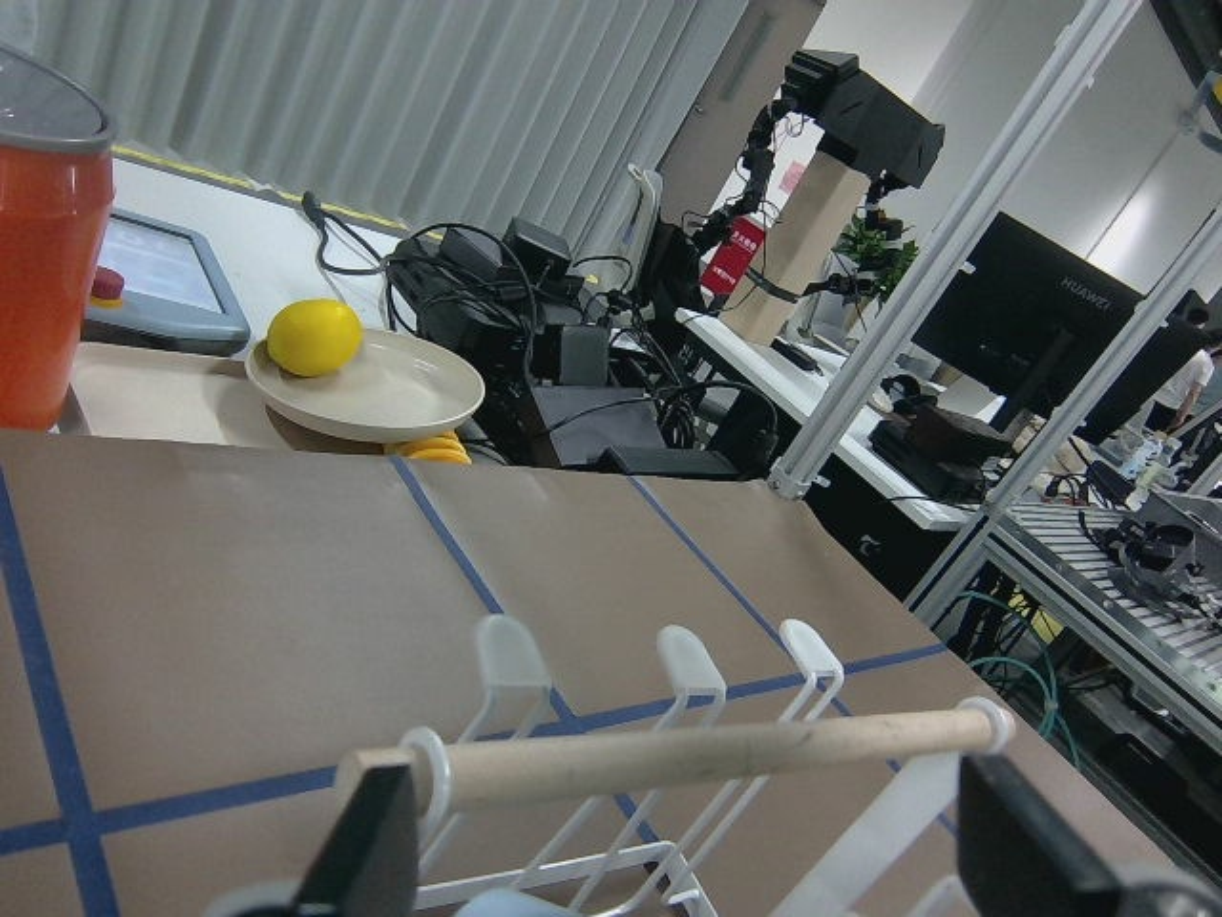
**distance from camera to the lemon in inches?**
29.5 inches.

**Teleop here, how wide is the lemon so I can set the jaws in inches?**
3.1 inches.

